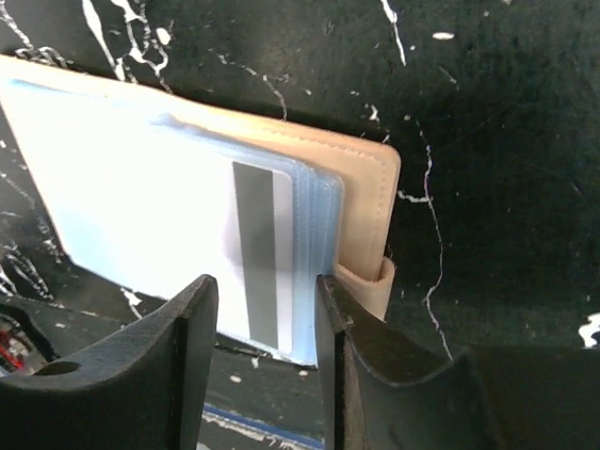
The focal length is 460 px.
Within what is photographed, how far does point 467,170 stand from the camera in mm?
121

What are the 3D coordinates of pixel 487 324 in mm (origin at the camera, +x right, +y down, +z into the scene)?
(60, 32, 148)

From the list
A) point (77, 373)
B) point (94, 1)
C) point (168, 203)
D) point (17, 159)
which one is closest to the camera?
point (77, 373)

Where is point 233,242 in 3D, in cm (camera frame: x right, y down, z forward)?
(-2.3, 0.6, 15.8)

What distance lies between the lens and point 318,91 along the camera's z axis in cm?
12.5

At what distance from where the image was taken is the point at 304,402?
9.11 inches

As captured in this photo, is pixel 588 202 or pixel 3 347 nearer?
pixel 588 202

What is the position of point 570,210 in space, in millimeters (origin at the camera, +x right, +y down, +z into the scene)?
(67, -4, 116)

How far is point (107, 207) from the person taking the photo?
18.4cm

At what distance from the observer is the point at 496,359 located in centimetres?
3.4

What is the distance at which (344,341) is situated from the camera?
0.296ft

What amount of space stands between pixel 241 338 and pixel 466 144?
0.389ft

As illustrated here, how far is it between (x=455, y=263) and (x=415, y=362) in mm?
69

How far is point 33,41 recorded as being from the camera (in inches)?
6.26

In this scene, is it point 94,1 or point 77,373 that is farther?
point 94,1

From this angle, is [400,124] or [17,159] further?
[17,159]

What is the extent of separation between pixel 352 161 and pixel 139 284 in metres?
0.13

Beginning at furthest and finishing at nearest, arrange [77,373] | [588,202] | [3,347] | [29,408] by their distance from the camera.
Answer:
[3,347] → [588,202] → [77,373] → [29,408]

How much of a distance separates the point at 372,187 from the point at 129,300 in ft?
0.55

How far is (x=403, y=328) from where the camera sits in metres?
0.17

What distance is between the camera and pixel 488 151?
0.12m

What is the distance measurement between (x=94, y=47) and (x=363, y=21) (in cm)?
9.2

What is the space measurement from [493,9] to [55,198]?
0.602 feet
